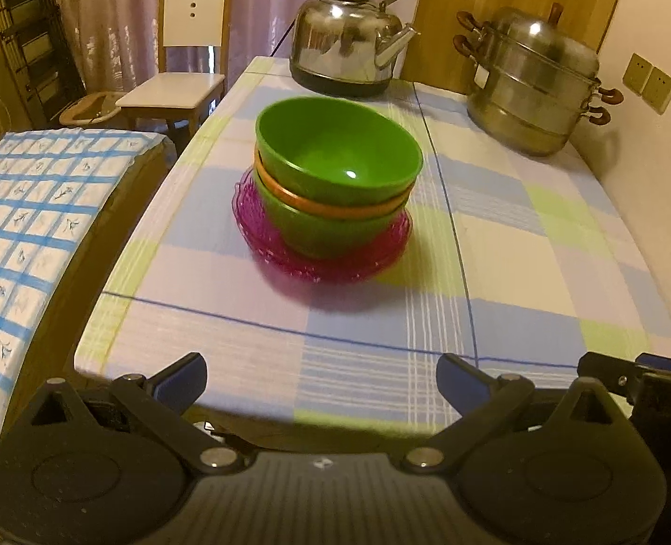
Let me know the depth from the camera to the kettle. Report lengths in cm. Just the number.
55.7
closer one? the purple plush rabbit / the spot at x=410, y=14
Not visible.
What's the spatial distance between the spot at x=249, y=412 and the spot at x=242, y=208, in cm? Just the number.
19.3
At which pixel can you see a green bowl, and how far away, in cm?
x=337, y=144, 35.5 cm
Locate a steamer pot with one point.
x=534, y=85
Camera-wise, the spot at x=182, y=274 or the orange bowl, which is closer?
orange bowl
